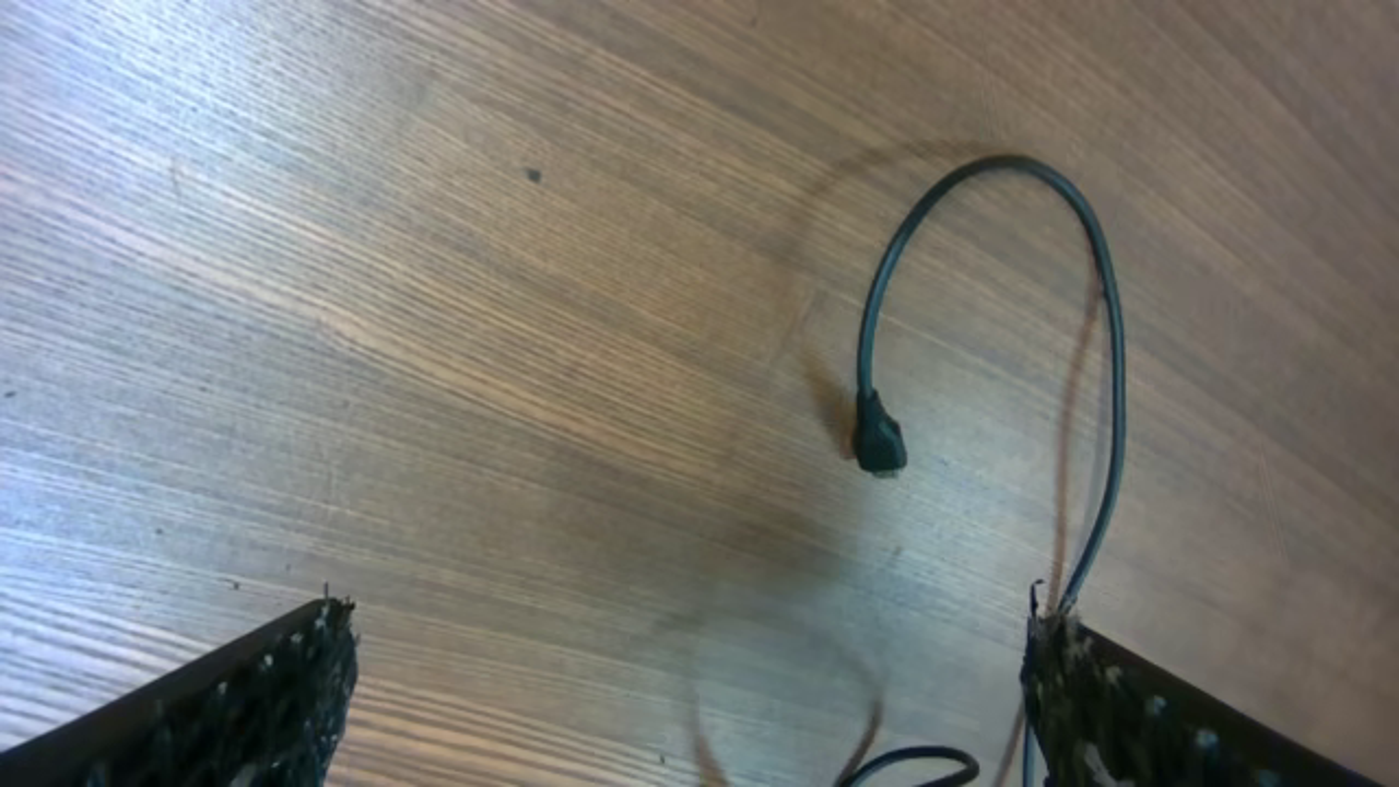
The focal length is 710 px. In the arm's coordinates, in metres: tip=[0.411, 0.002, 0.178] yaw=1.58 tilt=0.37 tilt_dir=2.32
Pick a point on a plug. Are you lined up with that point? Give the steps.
Plug: at (882, 455)
Going straight down, the gripper lands at: (562, 381)
Error right in the image ≈ 0.141 m
Error up in the image ≈ -0.039 m
Image right, in the arm's axes = (cos(yaw), sin(yaw)) = (cos(1.58), sin(1.58)) = (-0.009, 1.000)
Image up, in the arm's axes = (-sin(yaw), cos(yaw)) = (-1.000, -0.009)
Move = error right × image right + error up × image up = 0.141 × (-0.009, 1.000) + (-0.039) × (-1.000, -0.009) = (0.038, 0.141) m
Goal = tip + move = (0.411, 0.002) + (0.038, 0.141) = (0.449, 0.143) m
Length of the move = √(0.038² + 0.141²) = 0.146 m
Lined up (within 0.02 m)? 0.146 ≥ 0.02, so no
